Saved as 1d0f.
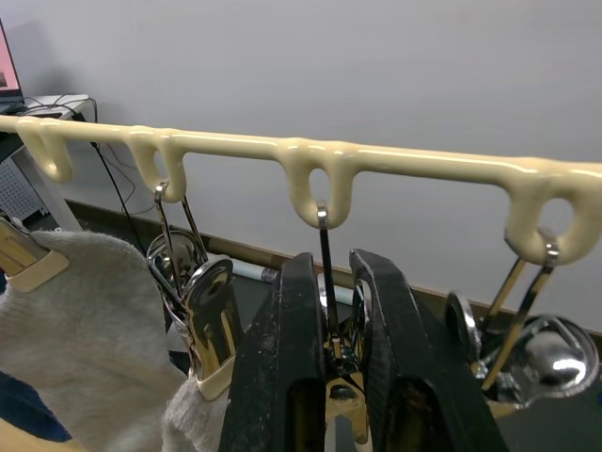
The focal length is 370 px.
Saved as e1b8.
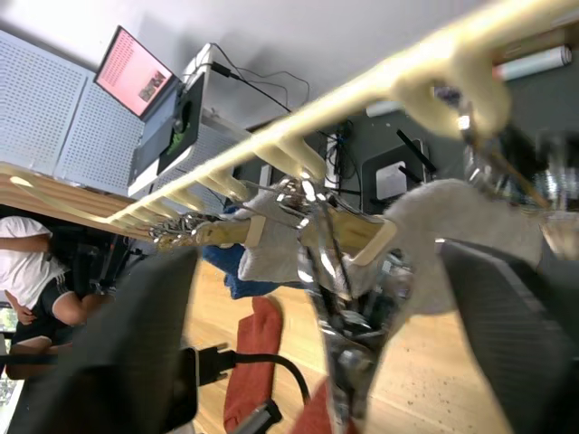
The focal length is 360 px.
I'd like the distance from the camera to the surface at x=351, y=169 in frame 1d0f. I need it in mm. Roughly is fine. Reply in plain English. It's 89 millimetres away.
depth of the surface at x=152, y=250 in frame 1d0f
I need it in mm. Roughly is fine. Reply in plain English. Around 154 millimetres.
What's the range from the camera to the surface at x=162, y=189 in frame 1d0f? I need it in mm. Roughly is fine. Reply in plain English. It's 129 millimetres away.
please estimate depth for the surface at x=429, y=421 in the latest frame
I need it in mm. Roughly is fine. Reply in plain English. It's roughly 310 millimetres from the lens.
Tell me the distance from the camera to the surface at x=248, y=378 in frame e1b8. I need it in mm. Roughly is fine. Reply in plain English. It's roughly 470 millimetres from the lens.
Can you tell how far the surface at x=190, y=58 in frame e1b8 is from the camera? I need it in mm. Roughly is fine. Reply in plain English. It's 1327 millimetres away.
